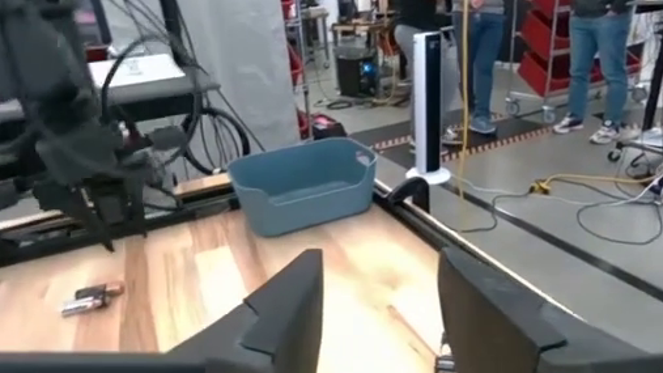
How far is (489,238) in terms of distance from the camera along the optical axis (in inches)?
81.66

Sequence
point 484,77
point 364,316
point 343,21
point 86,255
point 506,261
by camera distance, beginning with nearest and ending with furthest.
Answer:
1. point 364,316
2. point 86,255
3. point 506,261
4. point 484,77
5. point 343,21

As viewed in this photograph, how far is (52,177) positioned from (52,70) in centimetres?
10.3

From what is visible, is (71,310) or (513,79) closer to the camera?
(71,310)

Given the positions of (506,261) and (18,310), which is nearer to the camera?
(18,310)

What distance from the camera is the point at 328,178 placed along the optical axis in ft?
2.335

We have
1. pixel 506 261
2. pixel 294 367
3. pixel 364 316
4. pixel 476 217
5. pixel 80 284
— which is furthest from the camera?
pixel 476 217

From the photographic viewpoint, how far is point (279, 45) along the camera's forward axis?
7.373ft

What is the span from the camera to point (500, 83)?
162.33 inches

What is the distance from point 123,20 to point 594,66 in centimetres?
335.9

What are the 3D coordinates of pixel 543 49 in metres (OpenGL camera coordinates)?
(1.767, 1.142, -3.495)

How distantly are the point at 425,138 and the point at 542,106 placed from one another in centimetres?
169.6

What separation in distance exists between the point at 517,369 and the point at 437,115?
271.9 cm

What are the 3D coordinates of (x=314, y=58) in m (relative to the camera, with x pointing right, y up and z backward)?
(-0.213, 1.654, -5.518)

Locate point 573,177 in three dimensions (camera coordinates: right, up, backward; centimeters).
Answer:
(153.3, 5.7, -263.5)

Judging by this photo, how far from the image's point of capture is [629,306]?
5.082 ft

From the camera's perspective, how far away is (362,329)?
1.312 feet

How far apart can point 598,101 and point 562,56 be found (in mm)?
546

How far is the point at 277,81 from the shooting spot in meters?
2.306

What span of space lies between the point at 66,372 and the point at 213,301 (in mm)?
454

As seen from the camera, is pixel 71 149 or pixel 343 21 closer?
pixel 71 149

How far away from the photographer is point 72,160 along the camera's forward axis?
1.227 feet

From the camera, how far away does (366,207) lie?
0.613m
